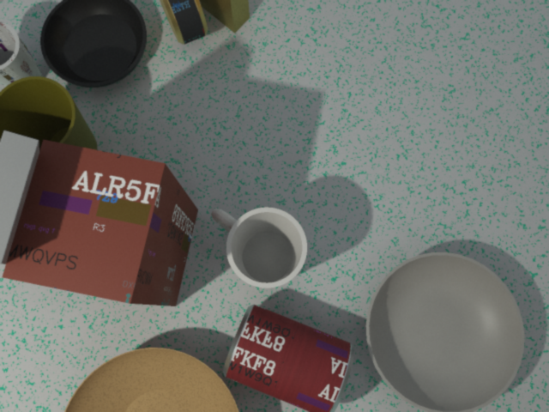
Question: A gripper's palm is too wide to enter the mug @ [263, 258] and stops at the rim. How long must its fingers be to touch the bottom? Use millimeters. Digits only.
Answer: 87

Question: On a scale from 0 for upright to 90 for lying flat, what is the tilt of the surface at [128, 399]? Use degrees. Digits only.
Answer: 56

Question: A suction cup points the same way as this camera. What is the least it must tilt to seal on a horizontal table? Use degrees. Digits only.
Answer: 11

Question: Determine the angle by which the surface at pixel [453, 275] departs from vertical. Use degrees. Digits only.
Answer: 50

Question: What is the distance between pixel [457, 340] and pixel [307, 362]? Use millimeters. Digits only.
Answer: 177

